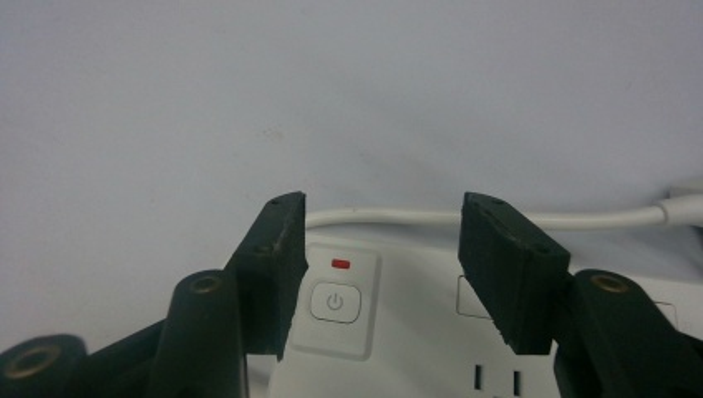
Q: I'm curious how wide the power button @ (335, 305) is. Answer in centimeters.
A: I'd say 1.6 centimeters.
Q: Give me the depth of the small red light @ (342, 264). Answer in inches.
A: 5.1 inches.
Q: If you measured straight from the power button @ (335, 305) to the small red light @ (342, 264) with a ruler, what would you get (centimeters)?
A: My estimate is 1.4 centimeters.
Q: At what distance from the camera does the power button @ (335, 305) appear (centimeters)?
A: Looks like 12.4 centimeters.
